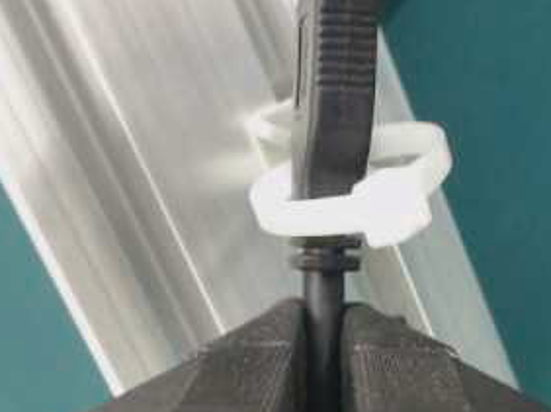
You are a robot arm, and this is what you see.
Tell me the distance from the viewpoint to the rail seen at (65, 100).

about 18.6 cm

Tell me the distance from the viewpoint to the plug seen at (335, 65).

about 13.4 cm

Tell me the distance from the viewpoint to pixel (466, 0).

about 22.6 cm

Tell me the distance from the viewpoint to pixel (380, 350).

about 13.0 cm

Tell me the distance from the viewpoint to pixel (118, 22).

about 18.6 cm

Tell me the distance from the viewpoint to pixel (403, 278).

about 19.4 cm

